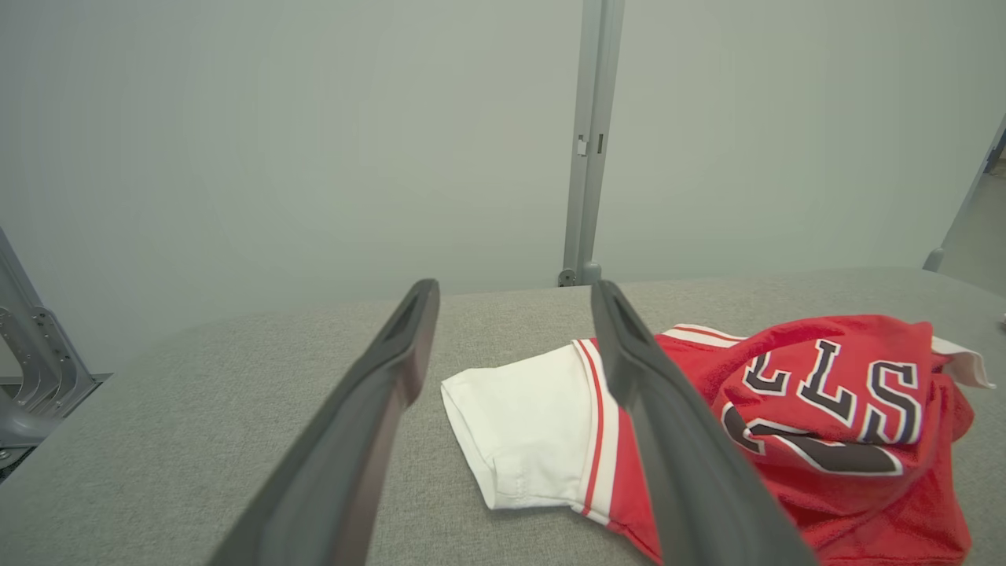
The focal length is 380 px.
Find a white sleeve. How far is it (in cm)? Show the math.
Position in the image: (519, 406)
Edge pixels: (463, 454), (591, 422)
Size in the image = √((591 − 463)² + (454 − 422)²) = 132 px
Actual size ≈ 8.8 cm
Depth = focal length × actual size / size in the image = 380 × 8.8 / 132 = 25.3 cm
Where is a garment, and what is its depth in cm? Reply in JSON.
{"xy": [829, 391], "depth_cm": 19.4}
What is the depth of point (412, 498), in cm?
22.1
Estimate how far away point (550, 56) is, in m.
0.60
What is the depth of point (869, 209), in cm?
83.7
